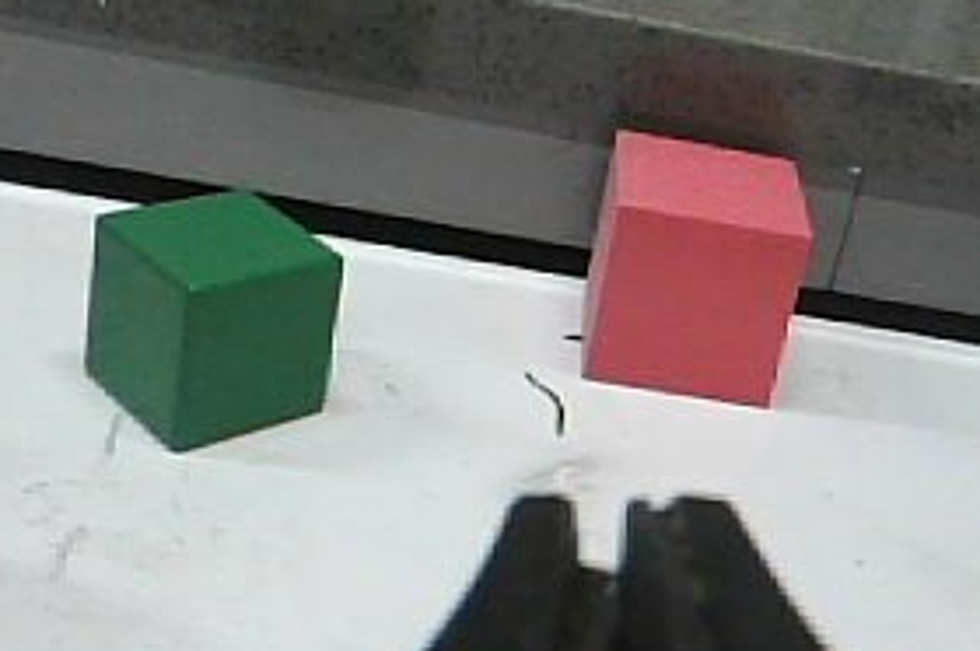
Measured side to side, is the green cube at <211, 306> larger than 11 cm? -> no
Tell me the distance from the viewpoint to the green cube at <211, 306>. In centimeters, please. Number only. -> 44
